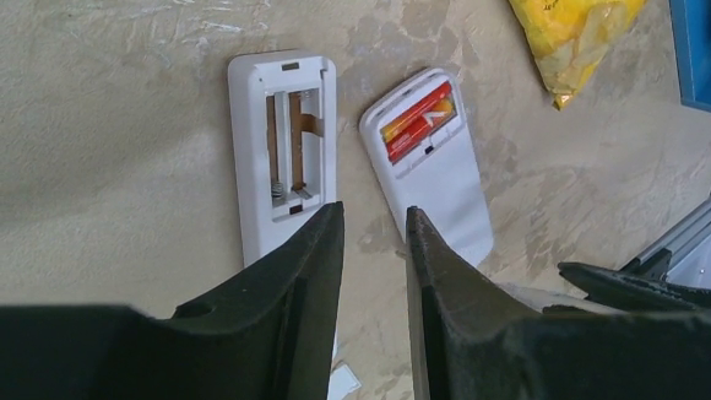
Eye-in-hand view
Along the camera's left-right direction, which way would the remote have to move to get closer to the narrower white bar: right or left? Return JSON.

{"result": "left"}

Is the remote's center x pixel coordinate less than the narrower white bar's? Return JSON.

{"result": "no"}

